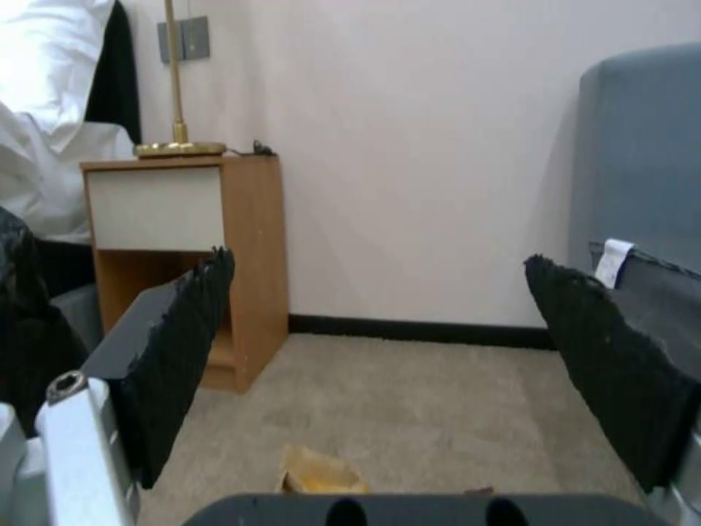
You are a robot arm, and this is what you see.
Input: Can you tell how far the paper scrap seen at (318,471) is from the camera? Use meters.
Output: 0.606 meters.
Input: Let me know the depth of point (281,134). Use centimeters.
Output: Close to 110.9 centimeters.
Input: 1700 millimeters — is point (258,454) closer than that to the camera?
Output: Yes
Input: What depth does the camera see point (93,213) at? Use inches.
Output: It's roughly 35.0 inches from the lens.
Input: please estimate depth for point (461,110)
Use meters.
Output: Looks like 0.985 meters.
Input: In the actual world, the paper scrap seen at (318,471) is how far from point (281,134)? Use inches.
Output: approx 30.6 inches
